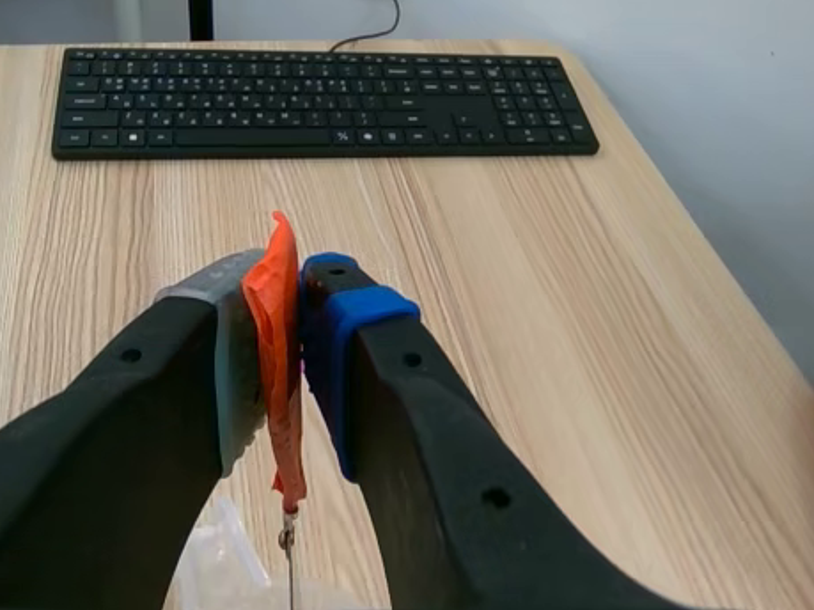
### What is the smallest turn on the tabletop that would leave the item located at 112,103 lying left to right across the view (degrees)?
11

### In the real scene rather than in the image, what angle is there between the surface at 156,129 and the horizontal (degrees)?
4

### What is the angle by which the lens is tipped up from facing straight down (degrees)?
38

